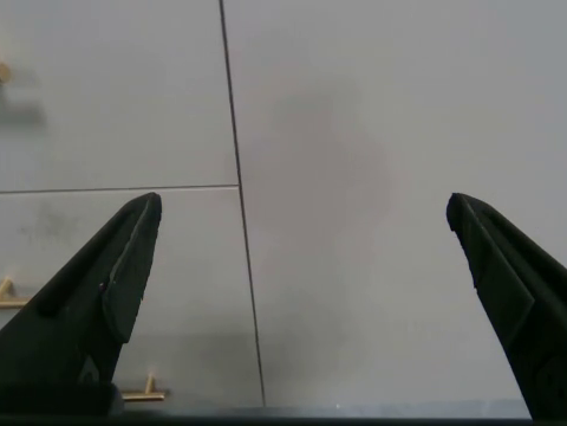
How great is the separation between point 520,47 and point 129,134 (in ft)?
0.928

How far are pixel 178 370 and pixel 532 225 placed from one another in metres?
0.464

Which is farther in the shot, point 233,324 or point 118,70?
point 233,324

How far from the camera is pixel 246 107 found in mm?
281

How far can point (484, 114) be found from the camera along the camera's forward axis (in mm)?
293

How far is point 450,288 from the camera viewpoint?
0.434m

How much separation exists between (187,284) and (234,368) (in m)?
0.192

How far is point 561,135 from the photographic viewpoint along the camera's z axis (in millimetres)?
309

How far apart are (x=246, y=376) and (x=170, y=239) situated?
11.28 inches

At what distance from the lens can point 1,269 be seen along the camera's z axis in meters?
0.381

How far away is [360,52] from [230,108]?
98 millimetres

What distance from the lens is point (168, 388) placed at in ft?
1.856

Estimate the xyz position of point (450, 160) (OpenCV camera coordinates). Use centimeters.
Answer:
(13.7, -4.3, 31.8)

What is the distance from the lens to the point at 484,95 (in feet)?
0.928

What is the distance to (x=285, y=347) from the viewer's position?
50.3cm

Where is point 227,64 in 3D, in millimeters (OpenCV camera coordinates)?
(-38, -101, 262)

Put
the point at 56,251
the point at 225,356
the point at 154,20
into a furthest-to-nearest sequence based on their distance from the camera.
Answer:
the point at 225,356 > the point at 56,251 > the point at 154,20

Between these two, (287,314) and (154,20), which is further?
(287,314)

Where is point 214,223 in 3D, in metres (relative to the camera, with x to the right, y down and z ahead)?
(-0.063, 0.009, 0.353)

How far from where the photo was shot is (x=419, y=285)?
1.404ft

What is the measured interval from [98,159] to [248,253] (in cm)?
16.2

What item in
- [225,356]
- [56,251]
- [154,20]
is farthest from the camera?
[225,356]

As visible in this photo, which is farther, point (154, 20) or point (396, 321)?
point (396, 321)
